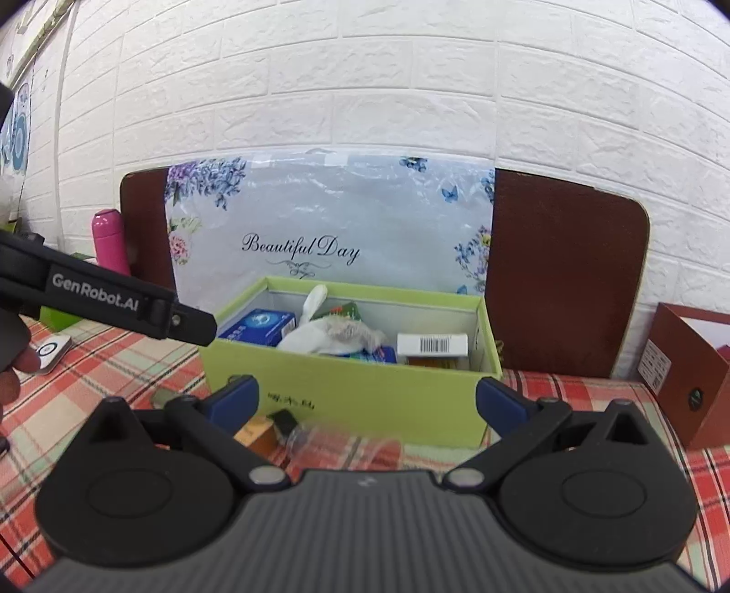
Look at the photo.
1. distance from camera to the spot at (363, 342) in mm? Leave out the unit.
316
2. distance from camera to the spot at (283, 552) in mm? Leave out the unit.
38
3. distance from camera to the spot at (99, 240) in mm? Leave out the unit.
459
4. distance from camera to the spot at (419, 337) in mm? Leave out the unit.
310
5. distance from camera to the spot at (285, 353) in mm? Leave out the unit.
273
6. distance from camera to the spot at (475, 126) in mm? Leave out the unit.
347
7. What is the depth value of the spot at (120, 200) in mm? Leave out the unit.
517
